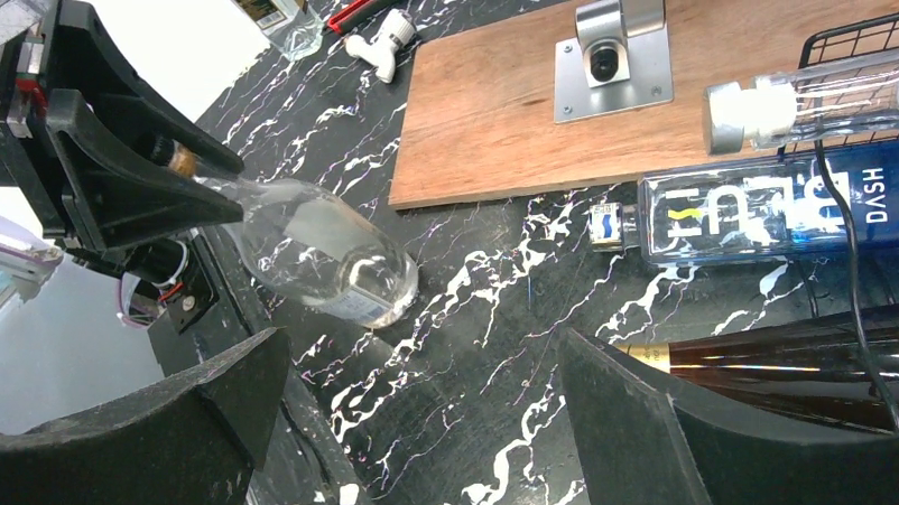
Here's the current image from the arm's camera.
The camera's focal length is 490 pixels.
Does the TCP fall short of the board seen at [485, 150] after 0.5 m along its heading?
no
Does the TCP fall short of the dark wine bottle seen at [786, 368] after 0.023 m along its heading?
yes
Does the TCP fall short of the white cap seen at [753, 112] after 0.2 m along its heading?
no
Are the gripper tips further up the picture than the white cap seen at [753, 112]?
no
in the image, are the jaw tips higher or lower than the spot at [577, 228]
lower
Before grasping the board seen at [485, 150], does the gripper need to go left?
no
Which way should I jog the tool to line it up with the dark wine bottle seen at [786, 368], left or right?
right
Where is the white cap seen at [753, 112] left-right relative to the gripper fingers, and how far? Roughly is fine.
6 in to the right
